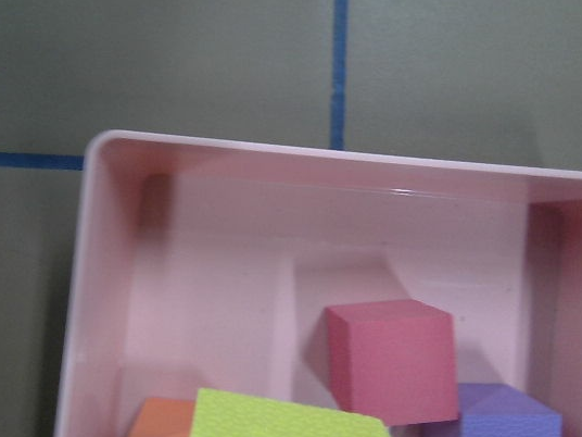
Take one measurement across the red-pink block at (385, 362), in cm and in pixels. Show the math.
Physical span ≈ 7.6 cm
Opposite edges: (330, 367), (454, 358)
Apparent span = √((454 - 330)² + (367 - 358)²) = 124 px
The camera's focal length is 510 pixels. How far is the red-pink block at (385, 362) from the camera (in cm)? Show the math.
Depth = focal length × physical span / apparent span = 510 × 7.6 / 124 = 31.3 cm
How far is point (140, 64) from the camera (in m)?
0.349
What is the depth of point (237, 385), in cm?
33.6
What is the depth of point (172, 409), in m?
0.314
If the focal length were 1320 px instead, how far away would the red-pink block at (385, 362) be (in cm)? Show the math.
Depth = focal length × physical span / apparent span = 1320 × 7.6 / 124 = 80.9 cm
